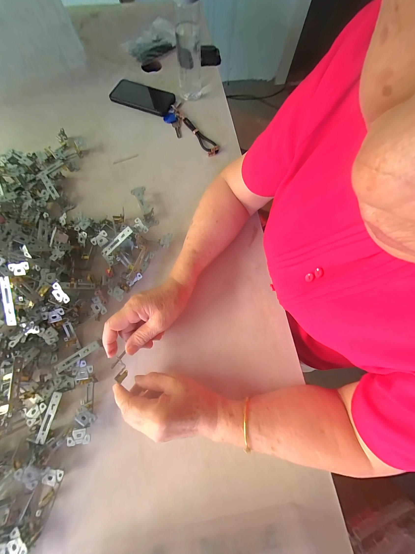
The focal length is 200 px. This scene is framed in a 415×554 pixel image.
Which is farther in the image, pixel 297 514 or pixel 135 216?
pixel 135 216

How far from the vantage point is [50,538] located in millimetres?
276

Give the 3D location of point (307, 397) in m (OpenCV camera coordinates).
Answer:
(0.149, 0.180, 0.294)

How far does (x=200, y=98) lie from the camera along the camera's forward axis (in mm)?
549

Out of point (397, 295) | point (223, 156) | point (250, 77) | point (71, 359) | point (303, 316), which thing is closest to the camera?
point (397, 295)

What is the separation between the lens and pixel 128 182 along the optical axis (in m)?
0.452

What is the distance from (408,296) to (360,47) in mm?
211

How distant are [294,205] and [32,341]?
1.506ft

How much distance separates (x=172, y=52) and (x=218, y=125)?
13.43 inches

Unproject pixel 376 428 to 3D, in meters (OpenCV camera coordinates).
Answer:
(0.196, 0.175, 0.228)

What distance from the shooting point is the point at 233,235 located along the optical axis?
38.4cm

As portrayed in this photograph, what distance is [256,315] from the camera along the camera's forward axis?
371mm

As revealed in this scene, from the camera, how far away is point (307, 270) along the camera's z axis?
260 millimetres

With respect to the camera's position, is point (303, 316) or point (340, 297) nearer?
point (340, 297)

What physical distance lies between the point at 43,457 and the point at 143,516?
0.169 meters

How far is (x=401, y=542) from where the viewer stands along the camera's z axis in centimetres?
45.9

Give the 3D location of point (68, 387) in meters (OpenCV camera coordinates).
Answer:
(-0.232, 0.184, 0.328)

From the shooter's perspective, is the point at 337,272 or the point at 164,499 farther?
the point at 164,499

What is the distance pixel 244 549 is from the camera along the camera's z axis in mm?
260

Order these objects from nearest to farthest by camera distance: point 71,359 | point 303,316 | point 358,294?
point 358,294, point 303,316, point 71,359

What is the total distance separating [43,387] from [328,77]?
0.552m

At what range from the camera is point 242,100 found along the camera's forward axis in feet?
5.585

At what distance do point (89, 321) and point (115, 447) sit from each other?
203mm
